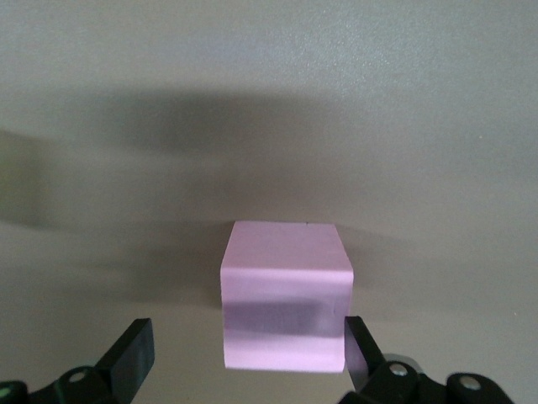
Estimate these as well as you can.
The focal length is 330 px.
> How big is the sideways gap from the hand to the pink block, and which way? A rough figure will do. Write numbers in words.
Right: two centimetres.
